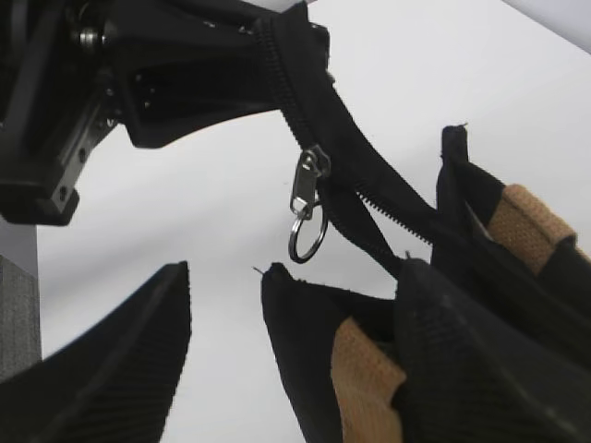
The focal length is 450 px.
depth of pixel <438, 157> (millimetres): 411
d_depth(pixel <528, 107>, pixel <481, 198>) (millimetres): 240
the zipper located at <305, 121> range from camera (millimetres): 154
